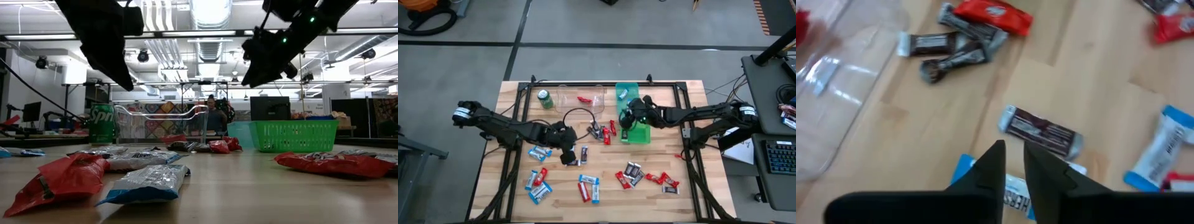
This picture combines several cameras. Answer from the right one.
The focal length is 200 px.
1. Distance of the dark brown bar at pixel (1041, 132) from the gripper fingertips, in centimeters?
About 10.8 cm.
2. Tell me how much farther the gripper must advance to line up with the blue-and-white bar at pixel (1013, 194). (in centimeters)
About 6.3 cm.
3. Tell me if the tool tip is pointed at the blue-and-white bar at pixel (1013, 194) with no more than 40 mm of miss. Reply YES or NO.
NO.
